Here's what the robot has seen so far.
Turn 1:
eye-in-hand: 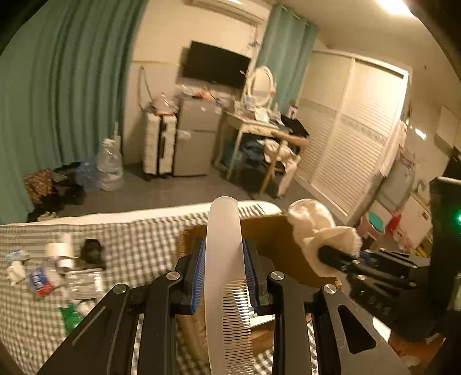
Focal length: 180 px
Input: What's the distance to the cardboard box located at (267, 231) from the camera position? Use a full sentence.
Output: In camera coordinates, the cardboard box located at (267, 231) has a depth of 37.8 centimeters.
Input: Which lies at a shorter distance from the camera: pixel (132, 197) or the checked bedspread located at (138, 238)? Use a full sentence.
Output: In the depth comparison of pixel (132, 197) and the checked bedspread located at (138, 238), the closer one is the checked bedspread located at (138, 238).
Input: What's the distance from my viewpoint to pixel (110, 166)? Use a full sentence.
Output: The depth of pixel (110, 166) is 119.4 centimeters.
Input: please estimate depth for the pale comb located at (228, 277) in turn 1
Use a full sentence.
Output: From the lens, the pale comb located at (228, 277) in turn 1 is about 10.1 centimeters away.
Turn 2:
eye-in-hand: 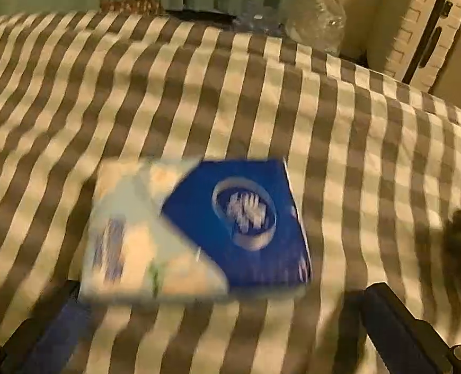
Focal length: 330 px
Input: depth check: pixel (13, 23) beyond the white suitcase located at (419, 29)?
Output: No
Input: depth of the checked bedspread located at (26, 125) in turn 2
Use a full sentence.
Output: The z-distance from the camera to the checked bedspread located at (26, 125) in turn 2 is 14.2 centimeters.
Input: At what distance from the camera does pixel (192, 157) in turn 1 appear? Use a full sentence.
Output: The camera's distance to pixel (192, 157) in turn 1 comes out to 165.6 centimeters.
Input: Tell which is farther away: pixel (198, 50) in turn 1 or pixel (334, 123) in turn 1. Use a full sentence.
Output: Between pixel (198, 50) in turn 1 and pixel (334, 123) in turn 1, the greater distance from the camera belongs to pixel (334, 123) in turn 1.
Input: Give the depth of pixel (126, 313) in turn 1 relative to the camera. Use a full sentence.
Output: The z-distance from the camera to pixel (126, 313) in turn 1 is 5.4 centimeters.
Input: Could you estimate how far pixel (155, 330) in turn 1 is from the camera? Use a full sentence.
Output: Relative to the camera, pixel (155, 330) in turn 1 sits at a depth of 4.5 centimeters.
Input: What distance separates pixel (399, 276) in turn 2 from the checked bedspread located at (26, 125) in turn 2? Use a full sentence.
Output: The real-world distance between pixel (399, 276) in turn 2 and the checked bedspread located at (26, 125) in turn 2 is approximately 19.0 centimeters.
